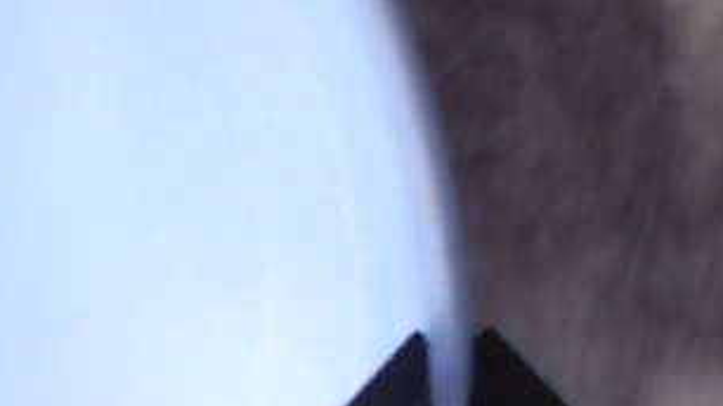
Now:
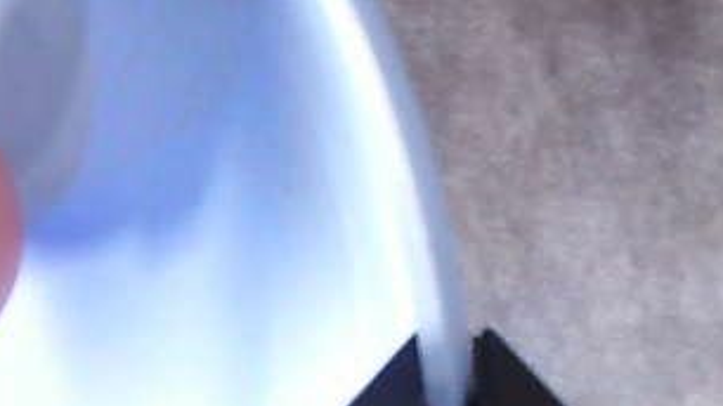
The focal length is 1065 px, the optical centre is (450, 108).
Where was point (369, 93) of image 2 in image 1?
moved
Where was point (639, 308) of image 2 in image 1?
hidden
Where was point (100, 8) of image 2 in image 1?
out of view
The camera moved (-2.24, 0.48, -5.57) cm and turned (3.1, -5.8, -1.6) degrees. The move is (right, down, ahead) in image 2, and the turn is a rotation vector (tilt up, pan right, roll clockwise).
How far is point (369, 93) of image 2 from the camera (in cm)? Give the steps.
In image 1: it moved, so can't triangulate
Estimated depth ≈ 10.0 cm
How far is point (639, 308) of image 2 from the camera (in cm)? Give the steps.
In image 1: hidden, so can't triangulate
Estimated depth ≈ 19.4 cm
